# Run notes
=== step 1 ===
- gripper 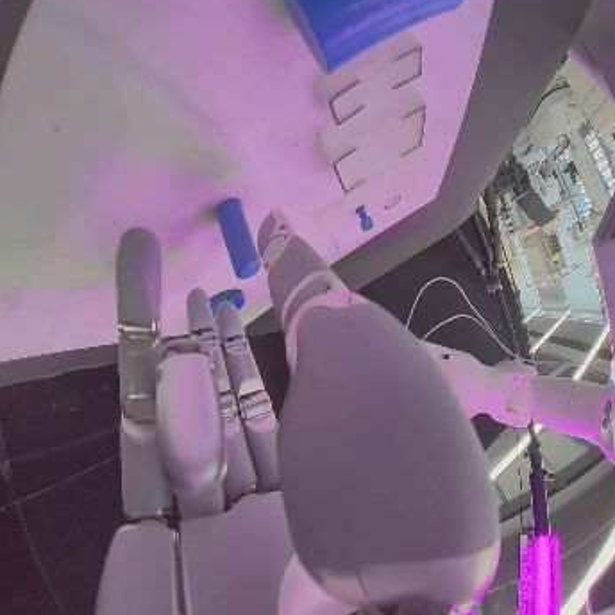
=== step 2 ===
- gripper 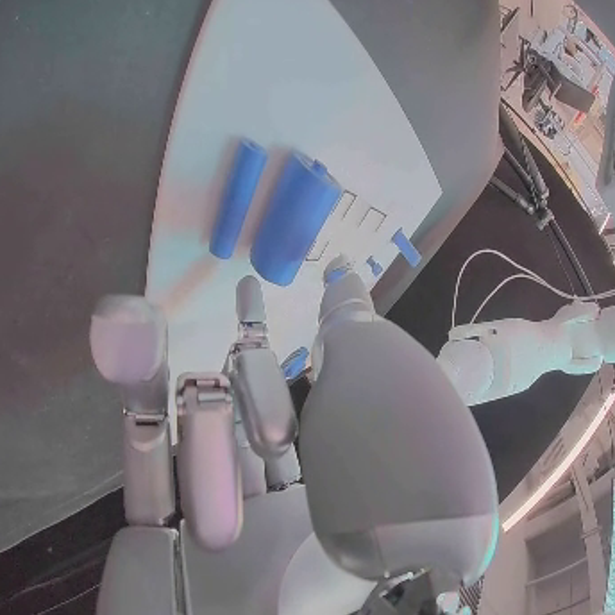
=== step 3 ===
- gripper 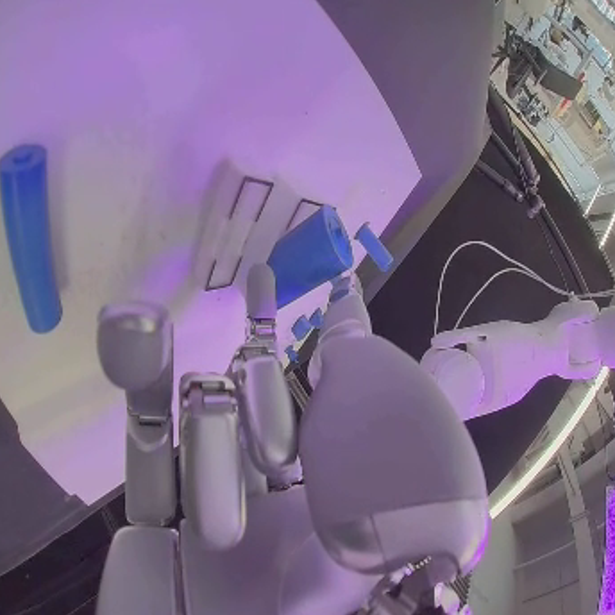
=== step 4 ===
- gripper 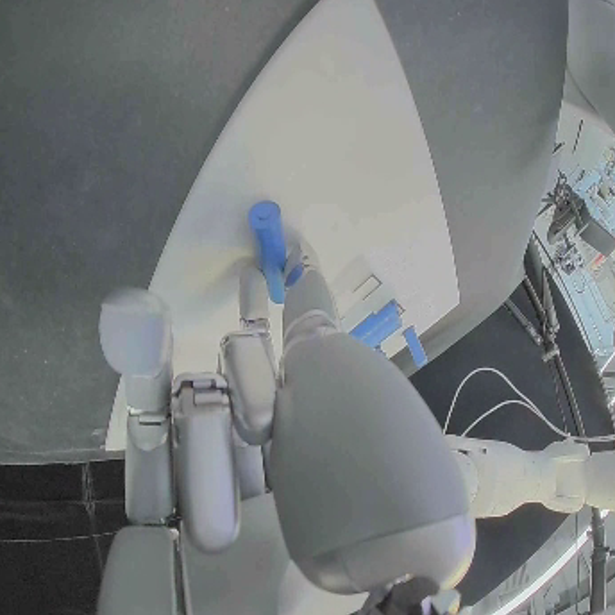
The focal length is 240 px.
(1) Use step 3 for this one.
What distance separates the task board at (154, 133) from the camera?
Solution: Roughly 0.066 m.
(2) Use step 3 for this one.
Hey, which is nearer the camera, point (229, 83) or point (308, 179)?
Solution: Point (229, 83) is closest.
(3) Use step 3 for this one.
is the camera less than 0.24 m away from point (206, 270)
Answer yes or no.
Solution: Yes.
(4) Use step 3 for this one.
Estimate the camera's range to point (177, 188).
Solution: 0.087 m, roughly.
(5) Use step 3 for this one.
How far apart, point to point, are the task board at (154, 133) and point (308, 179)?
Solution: It comes to 0.095 m.
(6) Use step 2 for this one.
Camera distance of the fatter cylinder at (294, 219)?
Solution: 0.131 m or so.
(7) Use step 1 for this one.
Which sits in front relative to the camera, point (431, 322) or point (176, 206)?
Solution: Point (176, 206) is in front.
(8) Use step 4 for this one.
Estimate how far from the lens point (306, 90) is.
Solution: Its depth is about 0.079 m.
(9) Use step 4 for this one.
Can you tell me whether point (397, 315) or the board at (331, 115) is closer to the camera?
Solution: The board at (331, 115) is nearer.
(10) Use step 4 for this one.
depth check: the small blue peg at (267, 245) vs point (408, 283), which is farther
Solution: That would be point (408, 283).
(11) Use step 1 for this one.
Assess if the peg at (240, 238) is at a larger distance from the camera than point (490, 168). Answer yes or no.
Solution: No.
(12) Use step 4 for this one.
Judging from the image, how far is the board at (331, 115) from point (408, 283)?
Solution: Close to 0.167 m.
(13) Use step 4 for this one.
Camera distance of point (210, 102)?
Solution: Depth: 0.072 m.
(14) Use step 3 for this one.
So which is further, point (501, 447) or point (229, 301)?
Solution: Point (501, 447) is more distant.
